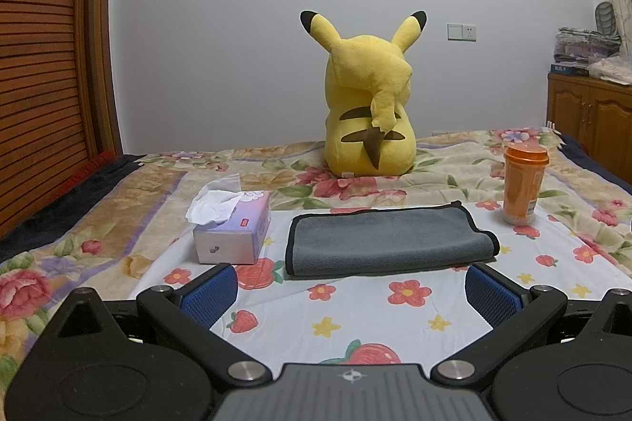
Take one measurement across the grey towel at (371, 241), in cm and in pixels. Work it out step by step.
Physical size ≈ 30.1 cm
Edge pixels: (286, 249), (489, 232)
Size in the image = sqrt((489 - 286)^2 + (249 - 232)^2) = 204 px
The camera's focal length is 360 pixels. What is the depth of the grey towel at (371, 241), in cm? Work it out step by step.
Depth = focal length * physical size / size in the image = 360 * 30.1 / 204 = 53.1 cm
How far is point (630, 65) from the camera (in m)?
1.330
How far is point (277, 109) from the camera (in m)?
1.807
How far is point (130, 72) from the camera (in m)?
1.636
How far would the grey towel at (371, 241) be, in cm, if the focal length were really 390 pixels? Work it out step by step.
Depth = focal length * physical size / size in the image = 390 * 30.1 / 204 = 57.5 cm
